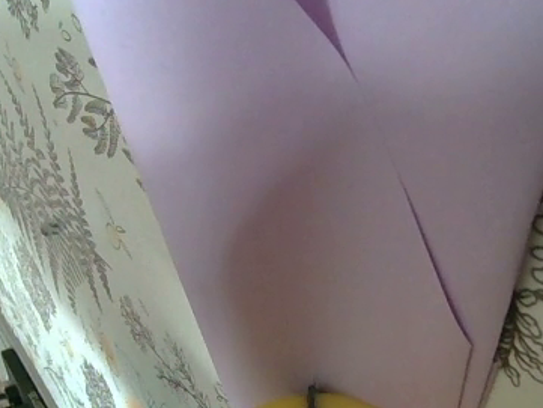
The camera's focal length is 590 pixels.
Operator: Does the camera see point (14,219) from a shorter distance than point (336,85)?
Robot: No
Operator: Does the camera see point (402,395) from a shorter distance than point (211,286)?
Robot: Yes
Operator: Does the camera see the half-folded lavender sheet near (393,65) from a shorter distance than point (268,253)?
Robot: Yes
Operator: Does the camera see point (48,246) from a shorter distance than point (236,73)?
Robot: No
